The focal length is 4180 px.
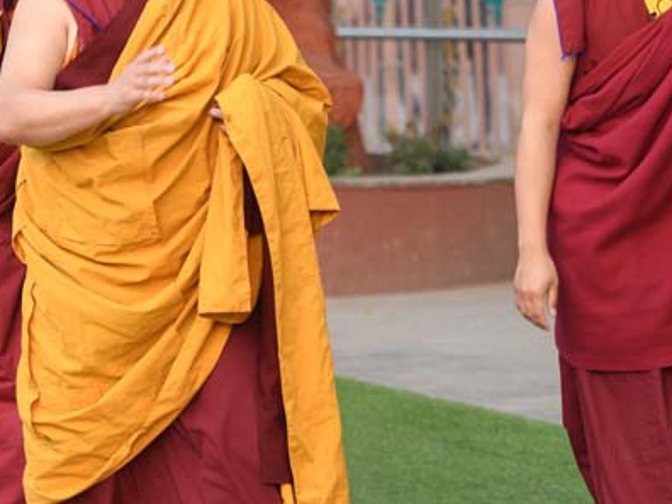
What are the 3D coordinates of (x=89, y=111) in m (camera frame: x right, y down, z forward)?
(-0.47, -0.27, 8.01)

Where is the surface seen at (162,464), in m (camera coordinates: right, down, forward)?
(-0.35, 0.43, 8.39)

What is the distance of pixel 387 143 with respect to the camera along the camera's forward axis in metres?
21.1

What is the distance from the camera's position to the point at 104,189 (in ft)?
27.0

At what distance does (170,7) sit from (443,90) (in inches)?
526

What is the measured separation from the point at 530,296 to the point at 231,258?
28.6 inches

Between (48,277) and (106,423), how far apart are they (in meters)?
0.33

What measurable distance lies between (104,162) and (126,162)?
51 millimetres

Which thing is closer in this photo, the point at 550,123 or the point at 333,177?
the point at 550,123

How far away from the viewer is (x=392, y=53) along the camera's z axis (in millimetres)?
22079

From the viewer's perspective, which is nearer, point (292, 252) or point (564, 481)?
point (292, 252)

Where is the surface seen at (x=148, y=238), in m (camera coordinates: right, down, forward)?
(-0.37, -0.03, 8.22)

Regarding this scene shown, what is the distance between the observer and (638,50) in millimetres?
8516

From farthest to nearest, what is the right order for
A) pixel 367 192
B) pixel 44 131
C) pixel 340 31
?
pixel 340 31
pixel 367 192
pixel 44 131

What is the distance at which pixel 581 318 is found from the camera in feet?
28.5

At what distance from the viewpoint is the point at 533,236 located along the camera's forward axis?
8592 millimetres

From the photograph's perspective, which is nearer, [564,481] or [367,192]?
[564,481]

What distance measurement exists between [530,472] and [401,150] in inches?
291

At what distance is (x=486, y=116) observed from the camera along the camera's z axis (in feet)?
70.9

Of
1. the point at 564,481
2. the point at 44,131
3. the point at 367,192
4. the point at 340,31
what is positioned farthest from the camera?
the point at 340,31

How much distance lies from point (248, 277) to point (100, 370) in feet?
1.18

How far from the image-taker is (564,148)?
8.72 metres

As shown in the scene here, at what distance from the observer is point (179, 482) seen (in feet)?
27.4
